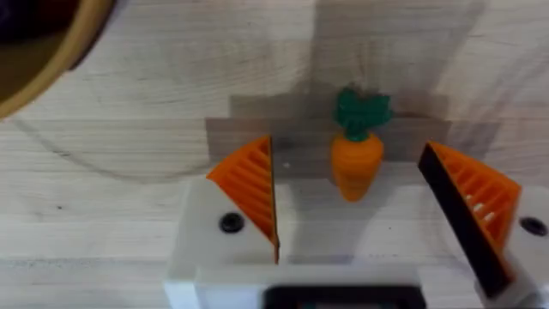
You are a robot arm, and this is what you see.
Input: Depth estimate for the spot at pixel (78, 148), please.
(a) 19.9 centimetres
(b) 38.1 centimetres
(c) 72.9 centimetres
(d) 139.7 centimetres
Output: a
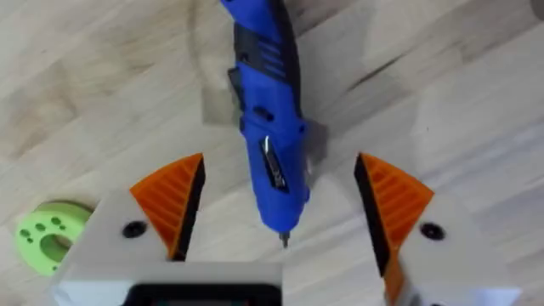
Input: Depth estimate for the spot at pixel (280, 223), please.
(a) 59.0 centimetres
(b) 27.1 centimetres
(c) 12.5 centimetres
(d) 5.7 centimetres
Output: b
